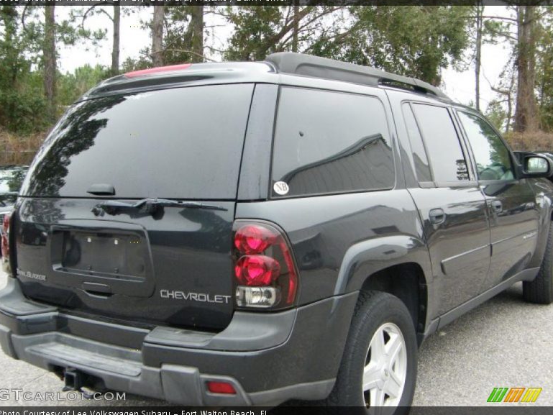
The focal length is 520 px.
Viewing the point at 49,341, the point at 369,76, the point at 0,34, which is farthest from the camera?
the point at 0,34

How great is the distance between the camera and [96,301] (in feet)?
8.39

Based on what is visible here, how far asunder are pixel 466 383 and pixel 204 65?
2628 millimetres

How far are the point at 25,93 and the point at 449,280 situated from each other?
26225 millimetres

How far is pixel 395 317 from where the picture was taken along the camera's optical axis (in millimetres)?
2749

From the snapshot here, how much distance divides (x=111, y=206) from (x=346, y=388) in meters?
1.39

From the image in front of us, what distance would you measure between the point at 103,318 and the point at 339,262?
1180 mm

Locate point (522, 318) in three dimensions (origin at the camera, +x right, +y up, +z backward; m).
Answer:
(2.27, -1.02, -4.83)

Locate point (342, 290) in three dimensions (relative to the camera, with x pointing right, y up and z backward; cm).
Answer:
(30, -38, -238)

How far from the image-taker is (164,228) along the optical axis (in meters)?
2.33

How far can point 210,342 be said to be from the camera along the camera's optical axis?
7.10 ft

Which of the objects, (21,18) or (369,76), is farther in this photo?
(21,18)

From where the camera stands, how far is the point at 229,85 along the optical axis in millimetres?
2485

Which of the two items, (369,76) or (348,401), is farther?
(369,76)

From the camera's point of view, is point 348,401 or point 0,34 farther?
point 0,34

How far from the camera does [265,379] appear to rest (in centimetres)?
215

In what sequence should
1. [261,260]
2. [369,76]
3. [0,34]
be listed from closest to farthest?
1. [261,260]
2. [369,76]
3. [0,34]

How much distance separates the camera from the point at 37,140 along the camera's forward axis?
61.0 feet

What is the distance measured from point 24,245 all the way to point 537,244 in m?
4.17

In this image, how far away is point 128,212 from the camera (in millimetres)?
2417

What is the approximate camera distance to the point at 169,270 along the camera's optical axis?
2.33 meters

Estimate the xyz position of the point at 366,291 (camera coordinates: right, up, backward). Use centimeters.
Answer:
(46, -43, -270)

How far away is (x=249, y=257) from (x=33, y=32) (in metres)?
26.5
